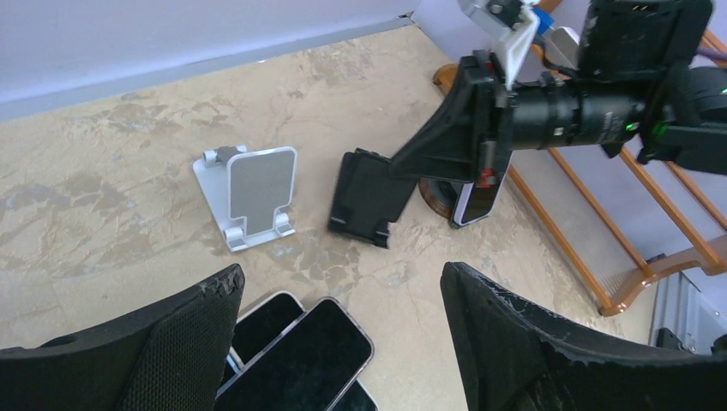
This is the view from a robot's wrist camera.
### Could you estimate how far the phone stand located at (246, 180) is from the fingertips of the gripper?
About 20.1 centimetres straight-line.

